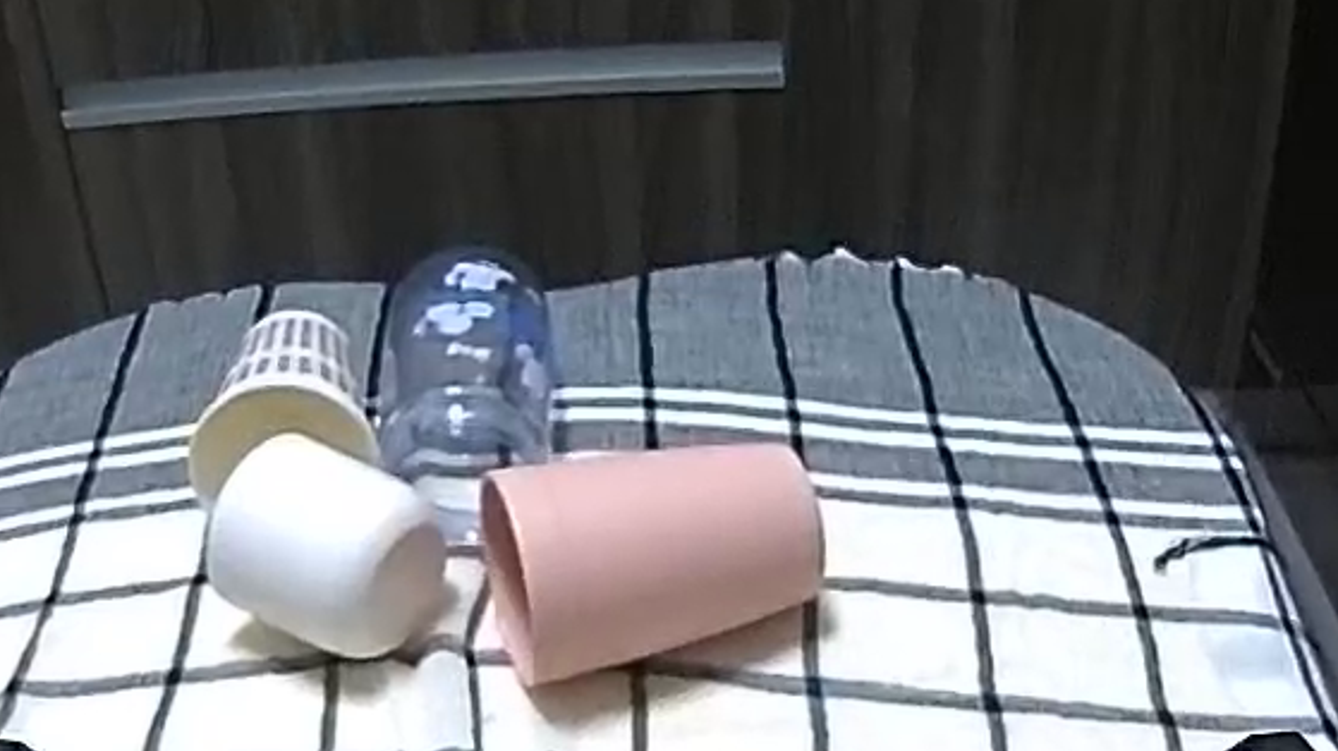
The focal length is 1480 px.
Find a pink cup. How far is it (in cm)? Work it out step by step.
Pixel: (616, 553)
Endpoints: (629, 453), (677, 644)
Apparent size = √((677 − 629)² + (644 − 453)²) = 197 px
Physical size ≈ 6.5 cm
Distance = focal length × physical size / apparent size = 1480 × 6.5 / 197 = 48.8 cm
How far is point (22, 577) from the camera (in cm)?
55.7
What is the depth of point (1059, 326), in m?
0.68
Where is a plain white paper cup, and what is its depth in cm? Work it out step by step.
Pixel: (324, 541)
Endpoints: (221, 495), (435, 602)
Apparent size = √((435 − 221)² + (602 − 495)²) = 239 px
Physical size ≈ 8.3 cm
Distance = focal length × physical size / apparent size = 1480 × 8.3 / 239 = 51.4 cm
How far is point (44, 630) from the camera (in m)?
0.53
